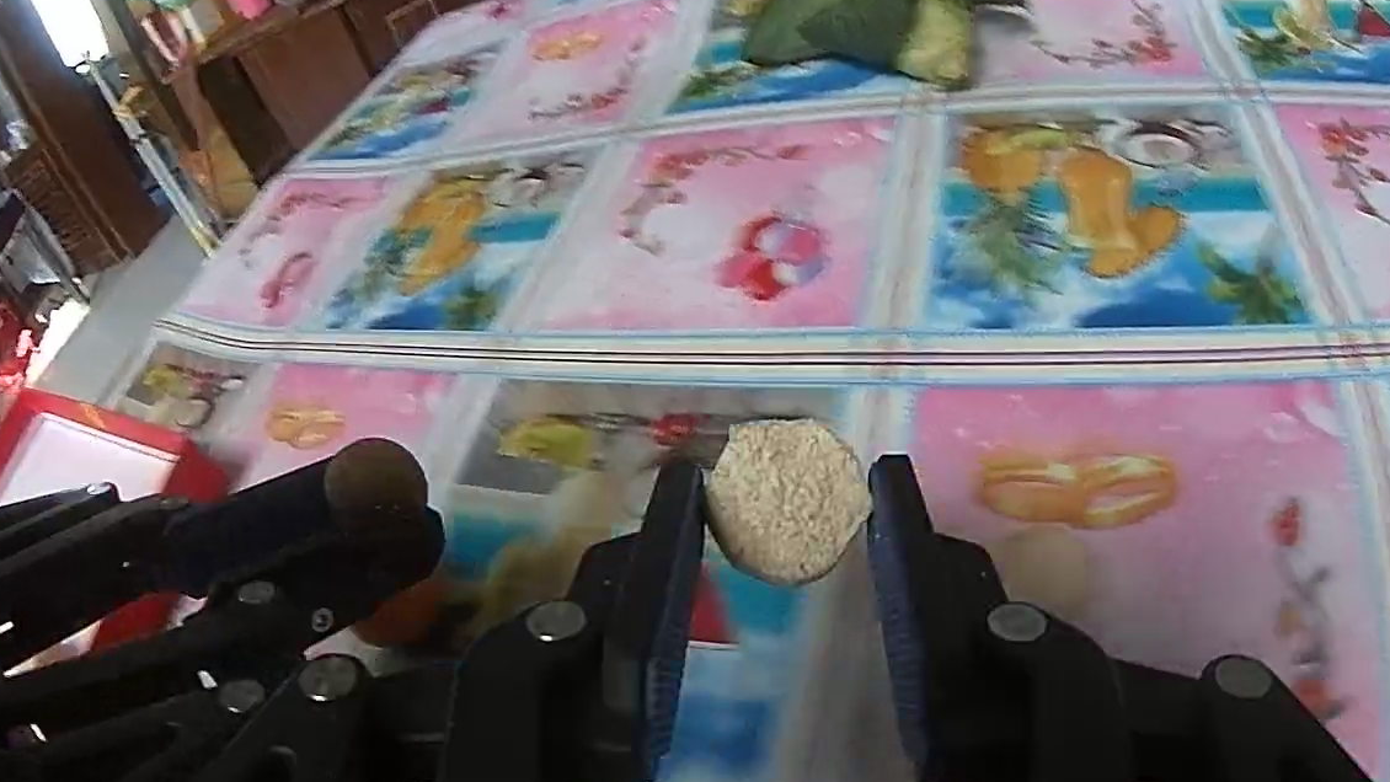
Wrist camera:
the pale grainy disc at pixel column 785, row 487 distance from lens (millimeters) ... 116
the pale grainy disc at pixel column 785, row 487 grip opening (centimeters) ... 2.5
